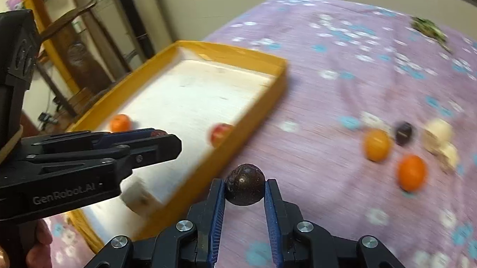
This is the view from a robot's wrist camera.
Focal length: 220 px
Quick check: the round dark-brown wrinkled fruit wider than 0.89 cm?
Yes
